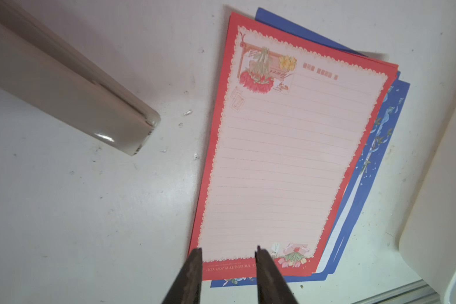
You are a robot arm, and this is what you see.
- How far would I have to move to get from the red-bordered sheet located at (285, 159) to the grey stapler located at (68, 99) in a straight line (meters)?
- 0.179 m.
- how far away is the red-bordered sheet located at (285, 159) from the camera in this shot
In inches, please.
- 7.9 in.
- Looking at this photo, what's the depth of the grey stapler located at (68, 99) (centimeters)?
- 10.9 cm.
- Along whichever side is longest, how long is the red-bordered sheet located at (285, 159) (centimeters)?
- 25.1 cm.
